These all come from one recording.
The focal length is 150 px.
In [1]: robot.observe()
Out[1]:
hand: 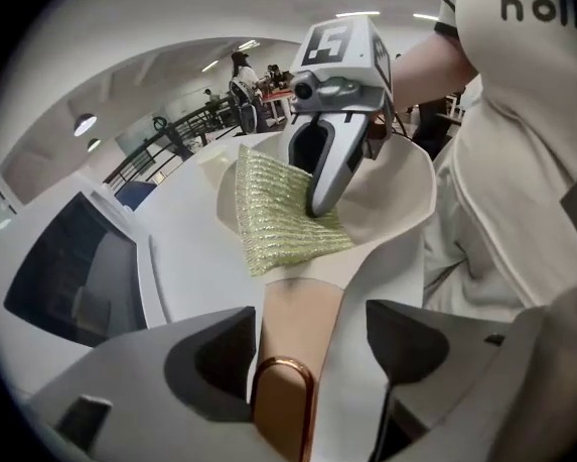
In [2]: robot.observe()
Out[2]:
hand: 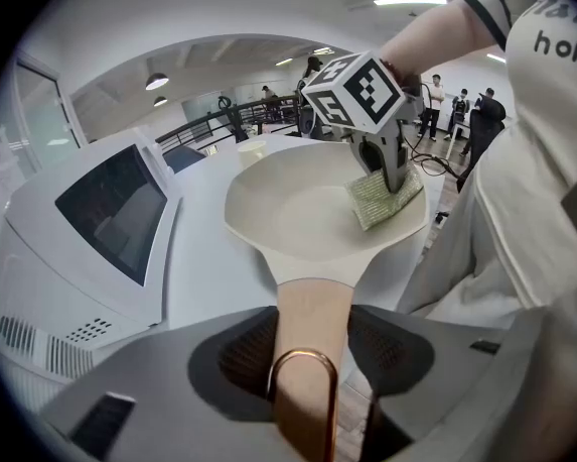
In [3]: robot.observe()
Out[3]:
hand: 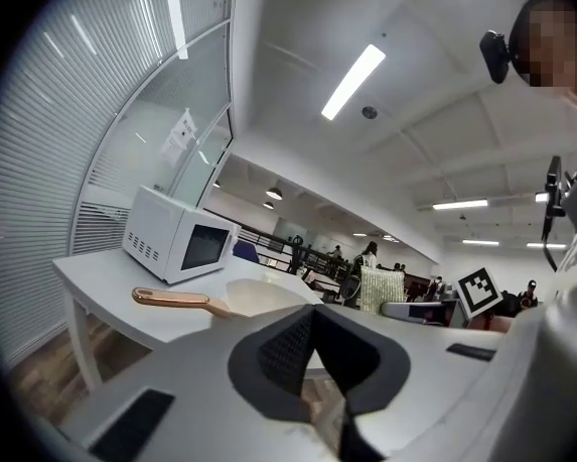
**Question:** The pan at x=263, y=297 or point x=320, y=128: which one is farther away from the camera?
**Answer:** Point x=320, y=128.

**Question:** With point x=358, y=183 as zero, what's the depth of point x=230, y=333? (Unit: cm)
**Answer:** -333.4 centimetres.

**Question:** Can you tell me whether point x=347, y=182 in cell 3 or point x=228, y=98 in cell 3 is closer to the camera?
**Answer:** Point x=228, y=98 in cell 3.

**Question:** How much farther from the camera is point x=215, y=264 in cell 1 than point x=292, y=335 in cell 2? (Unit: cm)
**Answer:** 16.1 centimetres.

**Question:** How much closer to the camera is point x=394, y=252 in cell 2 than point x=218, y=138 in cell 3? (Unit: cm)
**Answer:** 178.1 centimetres.

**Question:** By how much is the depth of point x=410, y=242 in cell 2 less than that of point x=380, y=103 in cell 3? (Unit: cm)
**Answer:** 151.4 centimetres.

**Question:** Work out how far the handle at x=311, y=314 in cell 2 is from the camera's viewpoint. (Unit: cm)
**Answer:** 9.7 centimetres.

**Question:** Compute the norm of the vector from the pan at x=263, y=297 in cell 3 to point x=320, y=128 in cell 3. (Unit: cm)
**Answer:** 337.9 centimetres.

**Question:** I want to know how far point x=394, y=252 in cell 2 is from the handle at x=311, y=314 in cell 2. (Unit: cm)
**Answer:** 18.0 centimetres.

